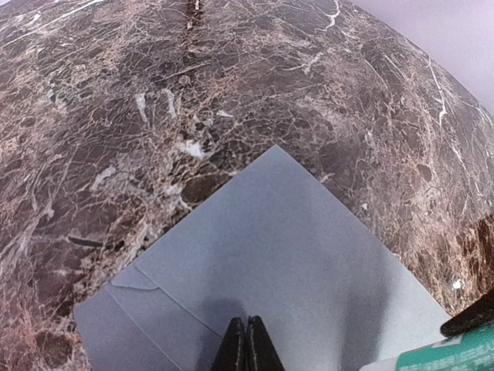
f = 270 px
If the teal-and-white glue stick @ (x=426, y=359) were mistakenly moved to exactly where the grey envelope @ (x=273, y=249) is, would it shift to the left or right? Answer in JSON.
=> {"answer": "left"}
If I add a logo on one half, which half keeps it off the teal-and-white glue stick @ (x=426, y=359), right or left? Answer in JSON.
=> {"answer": "left"}
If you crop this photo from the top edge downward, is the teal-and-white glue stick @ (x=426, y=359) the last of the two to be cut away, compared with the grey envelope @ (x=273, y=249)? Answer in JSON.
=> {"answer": "yes"}
